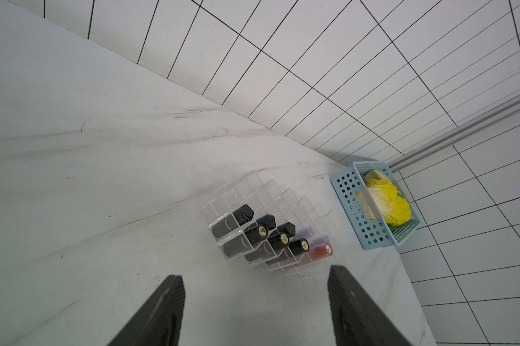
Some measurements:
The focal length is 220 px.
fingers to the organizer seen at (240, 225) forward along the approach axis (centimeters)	15.6
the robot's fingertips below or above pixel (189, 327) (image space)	above
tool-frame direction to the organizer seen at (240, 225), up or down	down
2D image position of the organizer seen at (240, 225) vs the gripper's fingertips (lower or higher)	higher
